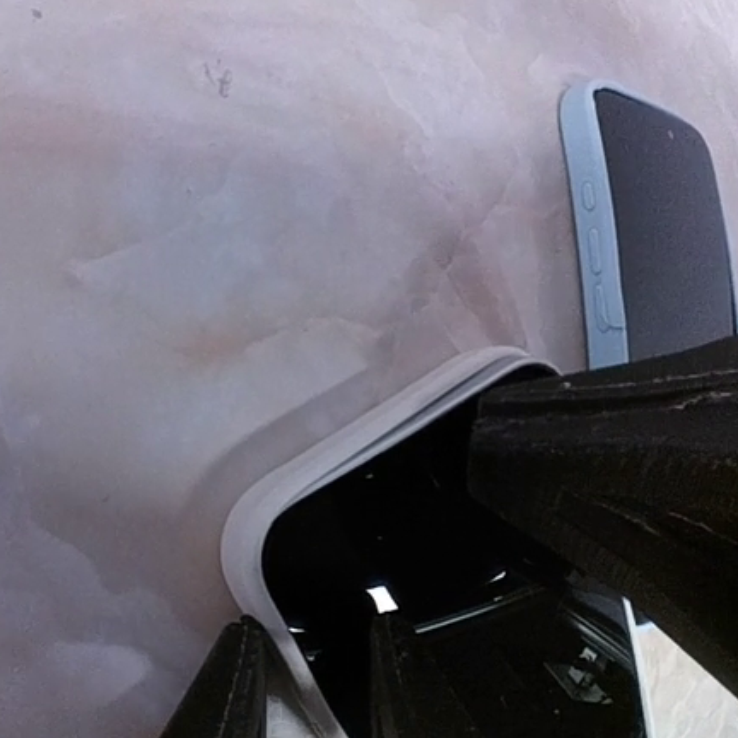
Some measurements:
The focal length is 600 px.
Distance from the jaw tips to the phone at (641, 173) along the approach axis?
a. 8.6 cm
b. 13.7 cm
a.

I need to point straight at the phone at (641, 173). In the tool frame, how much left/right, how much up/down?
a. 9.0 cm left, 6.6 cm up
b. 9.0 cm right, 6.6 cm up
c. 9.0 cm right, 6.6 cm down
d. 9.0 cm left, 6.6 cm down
b.

